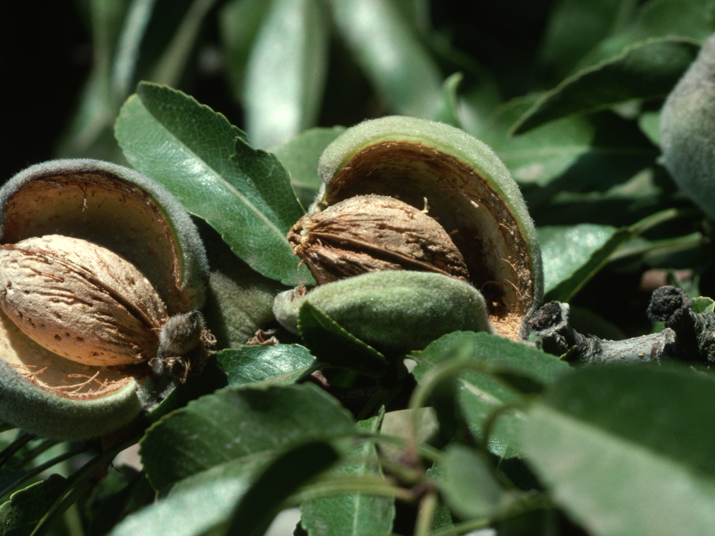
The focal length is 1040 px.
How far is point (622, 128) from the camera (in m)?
0.216
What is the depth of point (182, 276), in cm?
16.6
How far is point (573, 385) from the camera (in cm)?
11.5
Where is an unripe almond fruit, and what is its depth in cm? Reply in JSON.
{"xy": [76, 300], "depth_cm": 16.5}
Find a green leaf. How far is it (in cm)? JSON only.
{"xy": [238, 428], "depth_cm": 13.4}
